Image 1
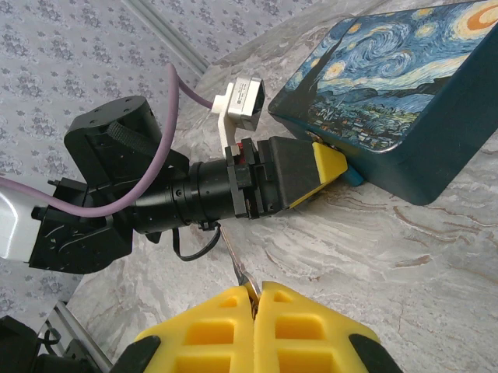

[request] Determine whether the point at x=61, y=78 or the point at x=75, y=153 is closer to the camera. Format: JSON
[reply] {"value": "point at x=75, y=153"}
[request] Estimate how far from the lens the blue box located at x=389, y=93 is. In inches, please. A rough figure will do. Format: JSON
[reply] {"value_in": 8}
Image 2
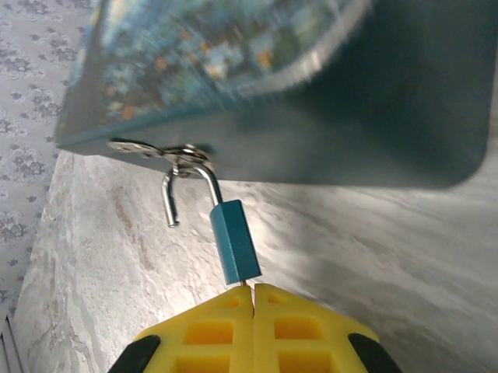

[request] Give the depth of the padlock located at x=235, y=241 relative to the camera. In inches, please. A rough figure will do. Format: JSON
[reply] {"value_in": 4}
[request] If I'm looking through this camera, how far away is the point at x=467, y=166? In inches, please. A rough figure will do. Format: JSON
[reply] {"value_in": 3}
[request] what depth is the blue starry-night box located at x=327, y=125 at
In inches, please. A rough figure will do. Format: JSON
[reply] {"value_in": 2}
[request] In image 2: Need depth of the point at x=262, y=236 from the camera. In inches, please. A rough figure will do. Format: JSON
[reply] {"value_in": 5}
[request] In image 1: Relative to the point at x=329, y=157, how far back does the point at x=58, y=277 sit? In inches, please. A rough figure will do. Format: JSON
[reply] {"value_in": 17}
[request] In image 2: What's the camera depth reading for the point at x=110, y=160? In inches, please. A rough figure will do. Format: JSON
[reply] {"value_in": 12}
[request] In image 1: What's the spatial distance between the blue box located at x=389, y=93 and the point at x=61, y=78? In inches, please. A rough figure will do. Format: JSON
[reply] {"value_in": 29}
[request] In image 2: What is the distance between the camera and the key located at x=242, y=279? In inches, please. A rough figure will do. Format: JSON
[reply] {"value_in": 3}
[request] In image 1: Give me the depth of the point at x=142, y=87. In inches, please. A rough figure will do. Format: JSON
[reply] {"value_in": 32}
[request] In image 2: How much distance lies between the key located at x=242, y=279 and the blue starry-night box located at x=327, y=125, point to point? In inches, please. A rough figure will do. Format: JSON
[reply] {"value_in": 2}
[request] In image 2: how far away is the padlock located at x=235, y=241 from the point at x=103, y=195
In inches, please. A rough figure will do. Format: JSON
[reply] {"value_in": 10}
